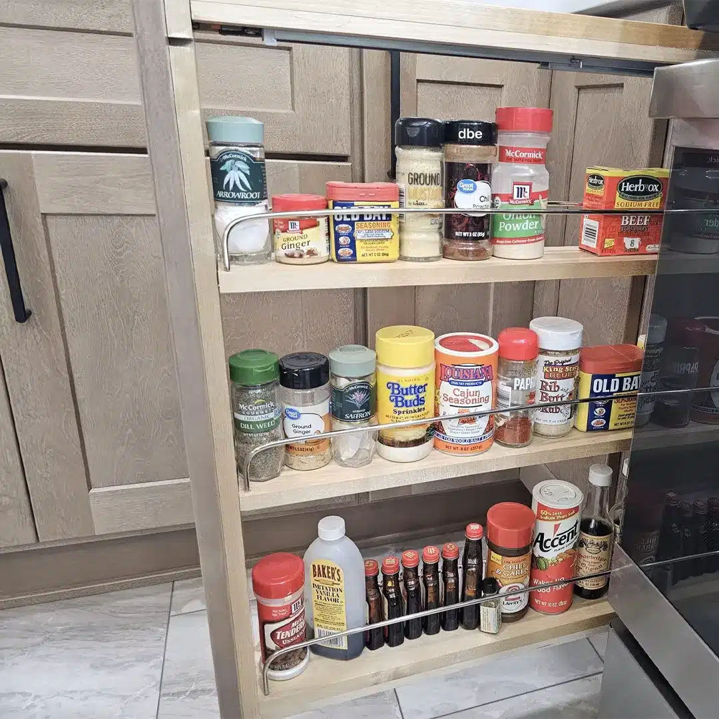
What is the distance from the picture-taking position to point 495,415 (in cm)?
82

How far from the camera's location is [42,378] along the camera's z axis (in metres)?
1.14

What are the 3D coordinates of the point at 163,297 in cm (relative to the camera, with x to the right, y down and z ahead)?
(-38, -12, 115)

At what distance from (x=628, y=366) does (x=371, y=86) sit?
2.26 feet

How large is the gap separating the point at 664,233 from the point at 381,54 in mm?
694

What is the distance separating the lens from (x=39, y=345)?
1120mm

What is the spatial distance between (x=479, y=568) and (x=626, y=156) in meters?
0.73

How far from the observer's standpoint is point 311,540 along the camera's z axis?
143 centimetres

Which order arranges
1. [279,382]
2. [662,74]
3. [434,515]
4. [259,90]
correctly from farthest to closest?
[434,515], [259,90], [279,382], [662,74]

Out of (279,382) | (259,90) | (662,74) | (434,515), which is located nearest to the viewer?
(662,74)

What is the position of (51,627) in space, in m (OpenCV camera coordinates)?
(-0.64, 0.56, 1.25)

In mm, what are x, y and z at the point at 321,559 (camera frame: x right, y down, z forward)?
(-53, 276, 831)

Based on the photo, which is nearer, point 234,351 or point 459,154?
point 459,154

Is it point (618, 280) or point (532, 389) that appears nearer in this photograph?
point (532, 389)

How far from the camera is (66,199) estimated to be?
3.47 feet

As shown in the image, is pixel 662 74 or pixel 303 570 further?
pixel 303 570

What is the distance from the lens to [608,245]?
2.50 feet

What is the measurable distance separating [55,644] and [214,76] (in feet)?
3.72

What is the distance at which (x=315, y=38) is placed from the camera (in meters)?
0.60

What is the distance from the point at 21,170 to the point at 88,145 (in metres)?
0.12

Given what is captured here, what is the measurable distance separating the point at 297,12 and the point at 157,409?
2.79 ft

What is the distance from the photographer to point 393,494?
144cm

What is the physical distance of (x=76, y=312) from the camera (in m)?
1.12
